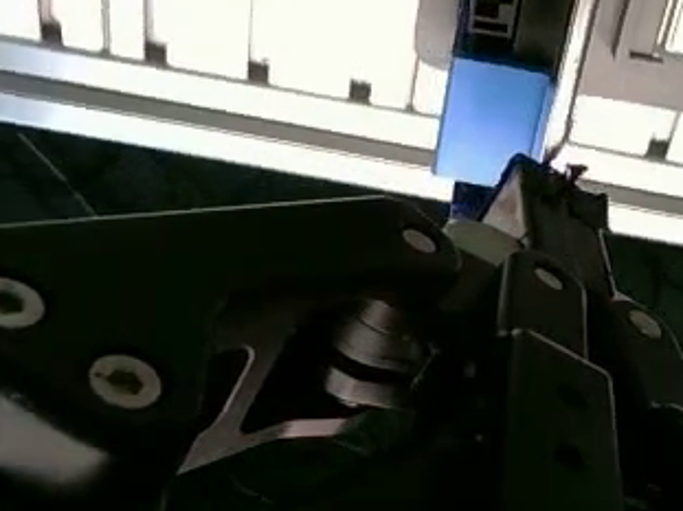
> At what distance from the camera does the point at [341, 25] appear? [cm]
32.7 cm, roughly.
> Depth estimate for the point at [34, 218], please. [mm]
I'd estimate 1374 mm.
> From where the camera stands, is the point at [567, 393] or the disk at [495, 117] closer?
Closer: the point at [567, 393]
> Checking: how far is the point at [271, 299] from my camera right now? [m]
Its depth is about 0.097 m.
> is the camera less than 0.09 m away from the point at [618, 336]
nope
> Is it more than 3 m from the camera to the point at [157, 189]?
nope
